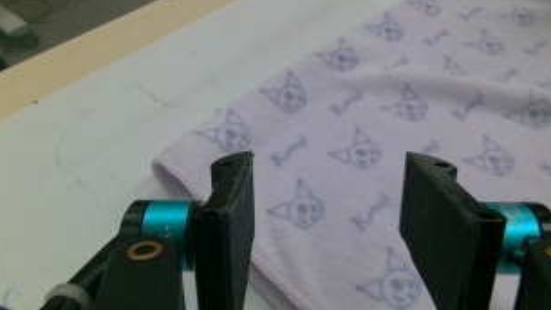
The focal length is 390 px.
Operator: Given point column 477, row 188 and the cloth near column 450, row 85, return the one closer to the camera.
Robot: point column 477, row 188
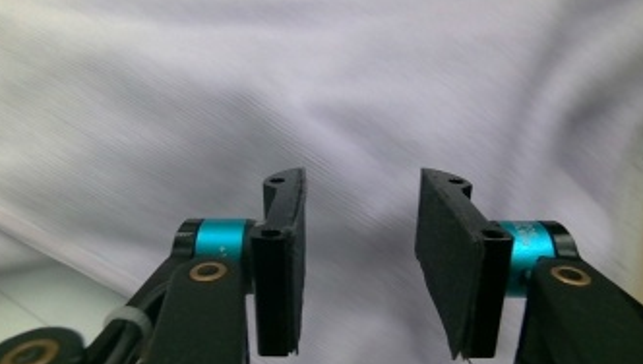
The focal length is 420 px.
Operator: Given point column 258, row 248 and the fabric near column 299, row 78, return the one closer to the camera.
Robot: point column 258, row 248
